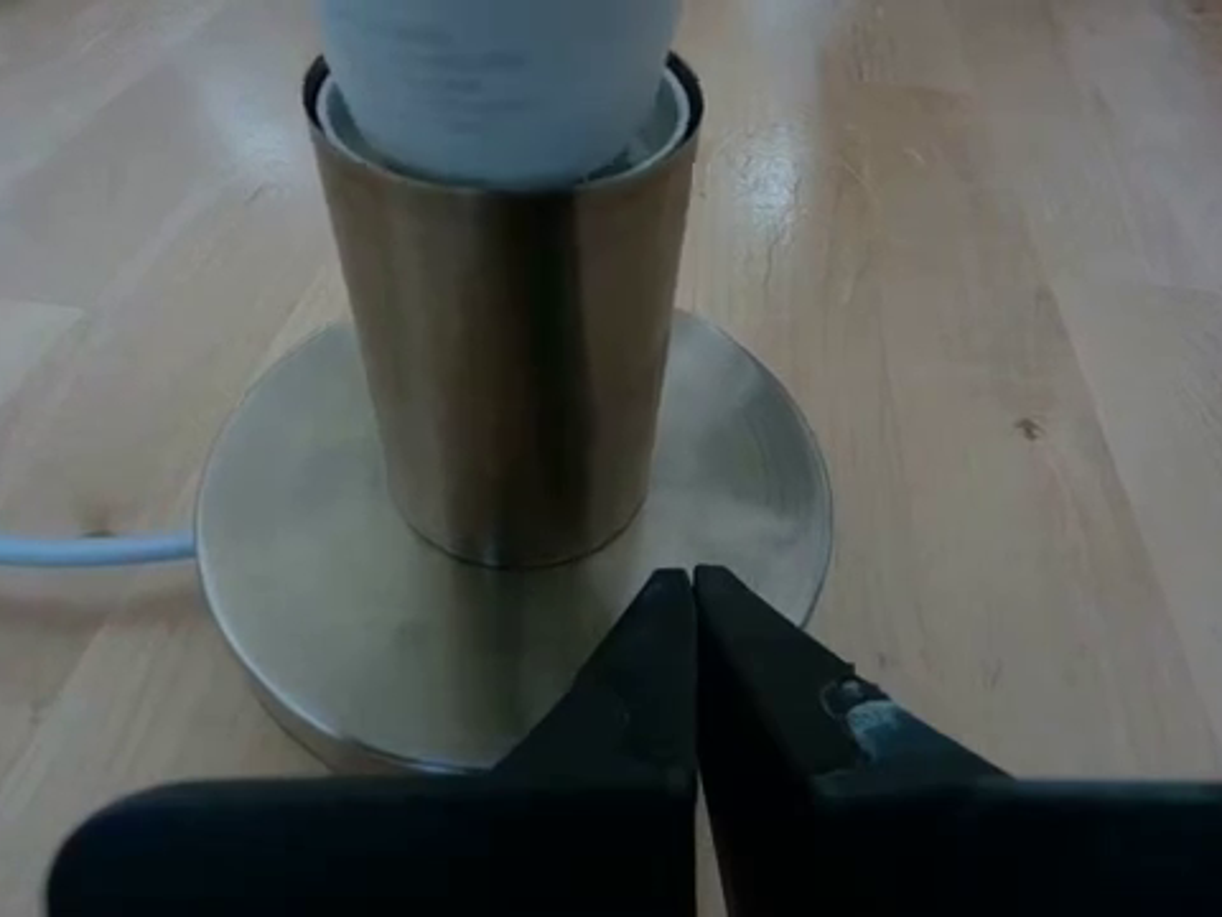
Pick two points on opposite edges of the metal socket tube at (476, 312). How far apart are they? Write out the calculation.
Actual span ≈ 3.8 cm
Edge pixels: (354, 313), (669, 311)
Apparent span = √((669 − 354)² + (313 − 311)²) = 315 px
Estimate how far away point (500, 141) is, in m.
0.075
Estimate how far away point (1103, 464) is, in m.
0.163
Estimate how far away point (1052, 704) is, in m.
0.128
